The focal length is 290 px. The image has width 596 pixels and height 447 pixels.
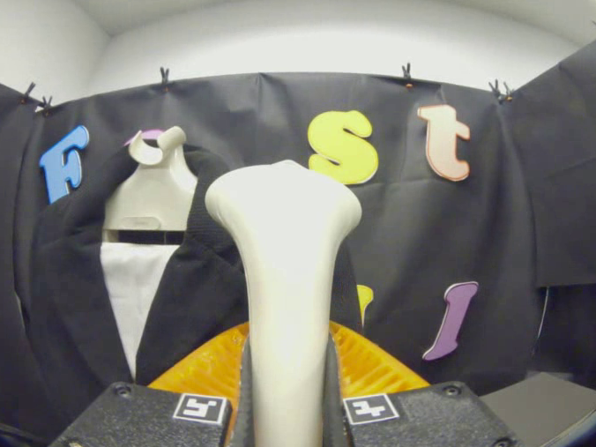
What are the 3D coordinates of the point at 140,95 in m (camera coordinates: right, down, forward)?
(-0.528, -0.489, 0.775)

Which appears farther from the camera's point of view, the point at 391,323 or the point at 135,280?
the point at 391,323

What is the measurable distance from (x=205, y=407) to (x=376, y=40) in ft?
4.240

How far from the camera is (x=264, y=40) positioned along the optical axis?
3.363ft

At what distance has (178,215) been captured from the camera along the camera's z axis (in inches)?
11.00

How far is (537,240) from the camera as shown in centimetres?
67.3

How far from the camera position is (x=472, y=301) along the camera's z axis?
74.6 centimetres

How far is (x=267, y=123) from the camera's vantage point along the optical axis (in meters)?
0.757

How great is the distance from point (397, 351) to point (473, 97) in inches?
38.61

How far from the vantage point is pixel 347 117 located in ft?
2.498

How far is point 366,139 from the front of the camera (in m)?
0.756

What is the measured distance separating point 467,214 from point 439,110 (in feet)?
1.247

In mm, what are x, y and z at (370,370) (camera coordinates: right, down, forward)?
(27, 63, 92)

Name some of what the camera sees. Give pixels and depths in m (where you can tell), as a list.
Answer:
- cream-white garment steamer [284, 267]: 0.124 m
- white mannequin hanger [154, 191]
- dark jacket [83, 302]: 0.223 m

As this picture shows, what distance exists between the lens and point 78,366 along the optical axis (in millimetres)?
209

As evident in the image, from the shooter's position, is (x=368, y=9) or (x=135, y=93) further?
(x=368, y=9)

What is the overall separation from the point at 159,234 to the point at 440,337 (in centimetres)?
81.3

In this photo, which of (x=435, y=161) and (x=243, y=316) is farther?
(x=435, y=161)
